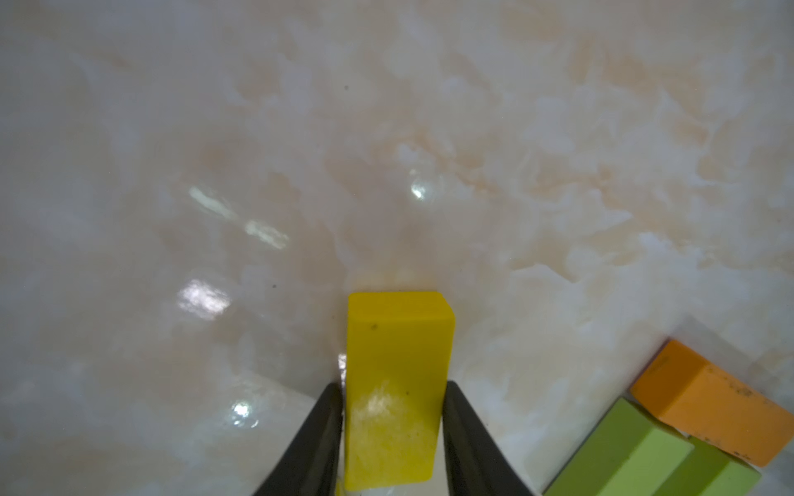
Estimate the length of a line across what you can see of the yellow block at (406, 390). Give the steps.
Physical span ~ 2.9 cm
Opposite edges: (346, 389), (444, 392)
Apparent span = sqrt((444 - 346)**2 + (392 - 389)**2) = 98 px
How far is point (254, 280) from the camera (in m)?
0.080
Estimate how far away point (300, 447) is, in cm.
6.8
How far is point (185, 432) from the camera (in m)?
0.091
